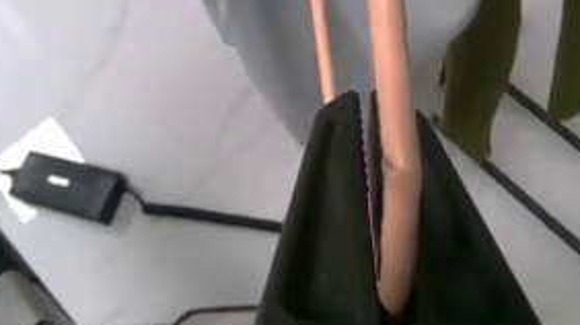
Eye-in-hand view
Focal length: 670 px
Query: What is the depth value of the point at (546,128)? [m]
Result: 1.20
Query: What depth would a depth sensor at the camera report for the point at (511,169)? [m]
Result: 1.18
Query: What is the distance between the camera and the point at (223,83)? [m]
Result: 1.35
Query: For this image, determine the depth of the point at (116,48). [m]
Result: 1.42
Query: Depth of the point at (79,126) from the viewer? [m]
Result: 1.35
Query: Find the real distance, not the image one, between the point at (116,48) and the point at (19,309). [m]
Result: 1.03
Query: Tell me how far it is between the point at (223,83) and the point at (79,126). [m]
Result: 0.30
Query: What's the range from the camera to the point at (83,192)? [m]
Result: 1.21
